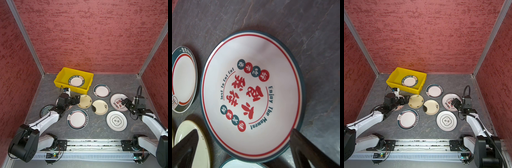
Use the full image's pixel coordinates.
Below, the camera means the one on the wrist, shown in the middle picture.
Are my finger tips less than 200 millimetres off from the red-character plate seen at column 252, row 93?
Yes
